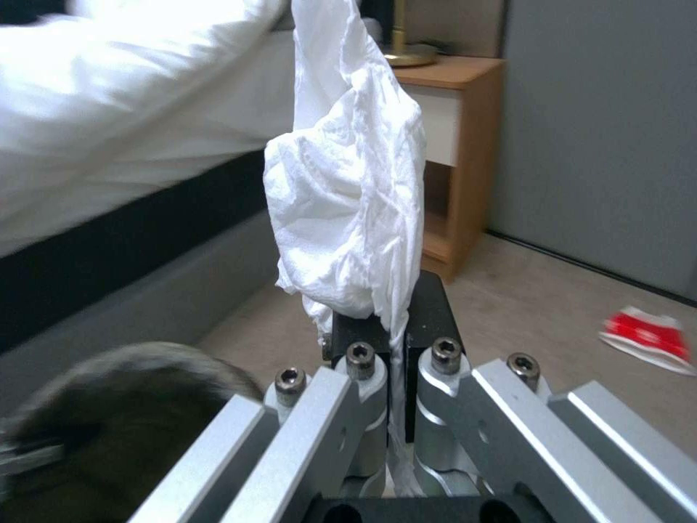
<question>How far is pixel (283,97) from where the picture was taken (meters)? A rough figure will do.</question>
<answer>Approximately 0.73 meters.</answer>
